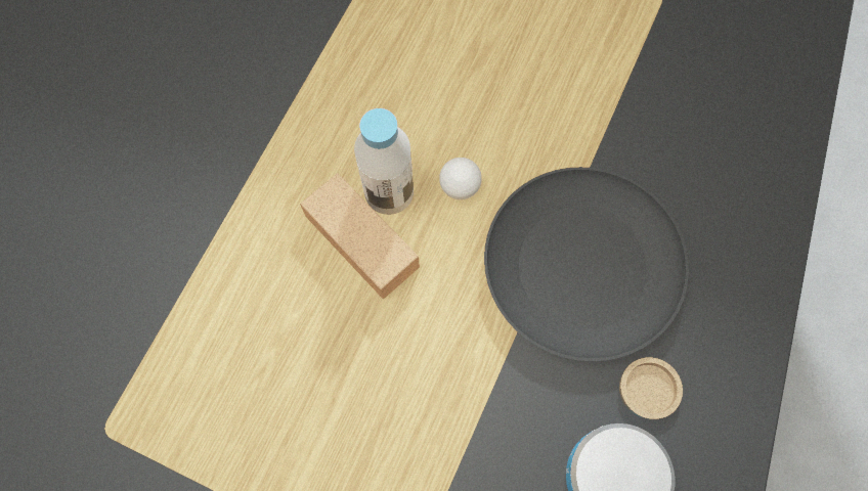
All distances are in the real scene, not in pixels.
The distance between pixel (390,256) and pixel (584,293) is 0.181 m.
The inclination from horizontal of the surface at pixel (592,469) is 0 degrees.
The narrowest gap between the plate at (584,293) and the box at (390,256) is 0.059 m.
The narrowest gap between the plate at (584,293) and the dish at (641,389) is 0.011 m.
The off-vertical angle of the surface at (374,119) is 90 degrees.
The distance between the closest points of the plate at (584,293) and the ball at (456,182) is 0.027 m.
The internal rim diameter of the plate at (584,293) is 0.179 m.
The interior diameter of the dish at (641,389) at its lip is 0.044 m.
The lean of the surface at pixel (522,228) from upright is 70 degrees.
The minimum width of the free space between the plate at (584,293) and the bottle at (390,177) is 0.080 m.
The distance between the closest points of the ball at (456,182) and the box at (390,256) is 0.064 m.
